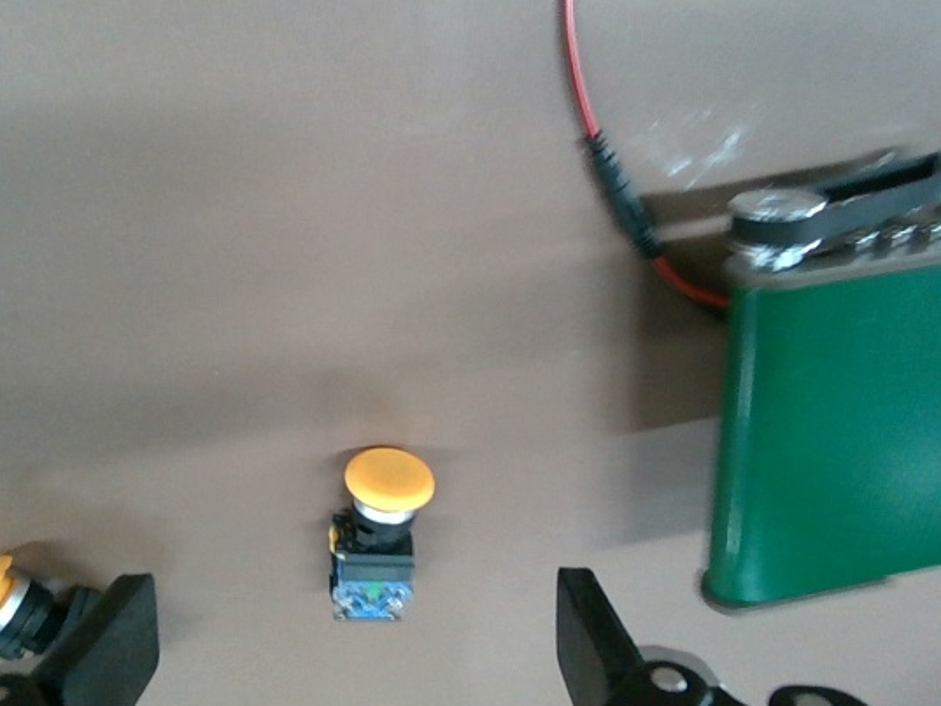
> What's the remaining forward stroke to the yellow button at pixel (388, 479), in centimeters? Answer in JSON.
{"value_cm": 12.6}
